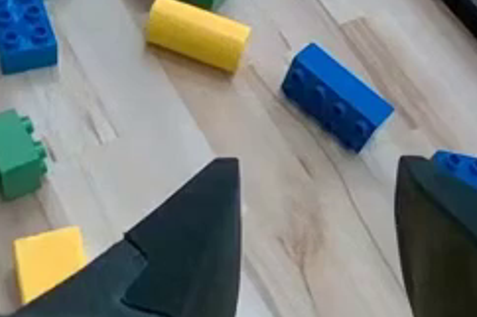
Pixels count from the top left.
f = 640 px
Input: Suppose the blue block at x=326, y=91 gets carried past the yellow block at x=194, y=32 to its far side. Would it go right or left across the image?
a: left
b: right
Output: a
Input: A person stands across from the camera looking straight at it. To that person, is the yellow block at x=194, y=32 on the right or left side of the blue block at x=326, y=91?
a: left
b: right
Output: b
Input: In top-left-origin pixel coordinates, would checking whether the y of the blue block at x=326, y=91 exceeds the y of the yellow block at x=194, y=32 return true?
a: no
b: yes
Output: b
